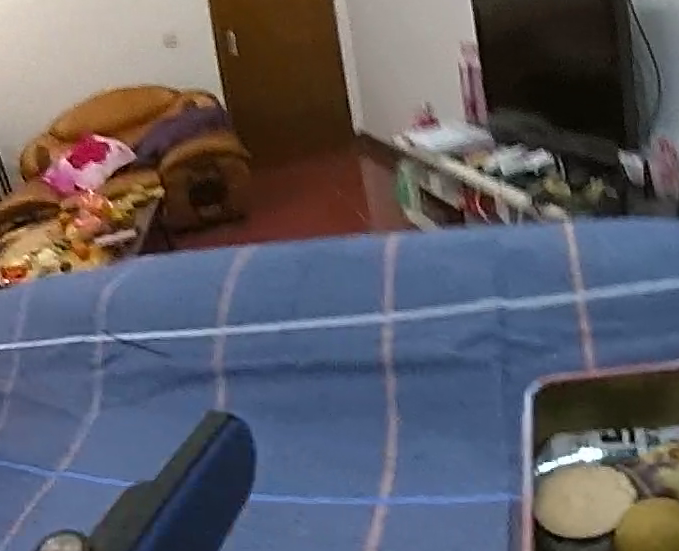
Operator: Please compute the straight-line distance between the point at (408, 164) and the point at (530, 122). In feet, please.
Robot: I get 2.4 ft.
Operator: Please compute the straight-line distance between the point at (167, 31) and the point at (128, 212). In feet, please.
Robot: I get 7.6 ft.
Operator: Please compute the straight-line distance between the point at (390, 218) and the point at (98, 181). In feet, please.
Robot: I get 5.4 ft.
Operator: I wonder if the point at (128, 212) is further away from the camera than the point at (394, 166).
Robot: no
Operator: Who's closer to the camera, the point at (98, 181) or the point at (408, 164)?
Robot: the point at (408, 164)
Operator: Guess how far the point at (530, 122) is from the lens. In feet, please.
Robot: Somewhere near 5.9 ft.
